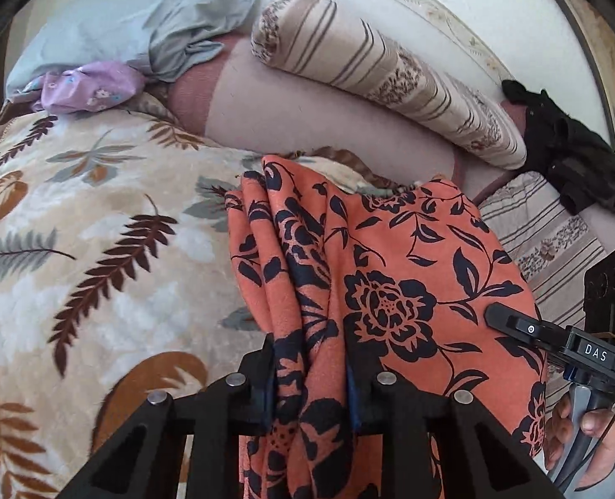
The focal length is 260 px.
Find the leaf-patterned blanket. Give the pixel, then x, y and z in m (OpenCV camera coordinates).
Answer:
(98, 236), at (-0.227, -0.018, 0.213)

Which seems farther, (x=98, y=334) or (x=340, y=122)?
(x=340, y=122)

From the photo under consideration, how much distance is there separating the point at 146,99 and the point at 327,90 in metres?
0.352

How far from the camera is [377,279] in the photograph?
15.7 cm

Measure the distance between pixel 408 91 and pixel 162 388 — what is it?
0.547 meters

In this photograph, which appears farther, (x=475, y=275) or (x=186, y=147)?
(x=186, y=147)

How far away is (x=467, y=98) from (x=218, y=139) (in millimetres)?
557

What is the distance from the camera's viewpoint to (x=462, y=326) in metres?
0.137

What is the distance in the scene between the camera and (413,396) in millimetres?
65

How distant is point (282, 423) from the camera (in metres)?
0.078

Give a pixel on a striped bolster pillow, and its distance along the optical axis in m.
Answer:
[384, 81], 0.369 m

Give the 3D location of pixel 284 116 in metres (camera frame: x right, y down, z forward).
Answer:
(-0.043, -0.255, 0.446)

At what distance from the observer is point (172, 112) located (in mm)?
401

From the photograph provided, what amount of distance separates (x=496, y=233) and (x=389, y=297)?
0.594 m

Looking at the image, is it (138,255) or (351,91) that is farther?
(351,91)

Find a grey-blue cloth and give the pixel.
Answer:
(140, 27)

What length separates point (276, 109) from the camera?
1.429 feet

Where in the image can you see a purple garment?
(90,87)

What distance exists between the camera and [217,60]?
1.217ft

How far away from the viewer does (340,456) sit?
64 mm

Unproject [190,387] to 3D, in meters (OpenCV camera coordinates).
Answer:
(-0.096, 0.111, 0.172)

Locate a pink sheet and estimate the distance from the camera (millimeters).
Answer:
[300, 115], 450 millimeters
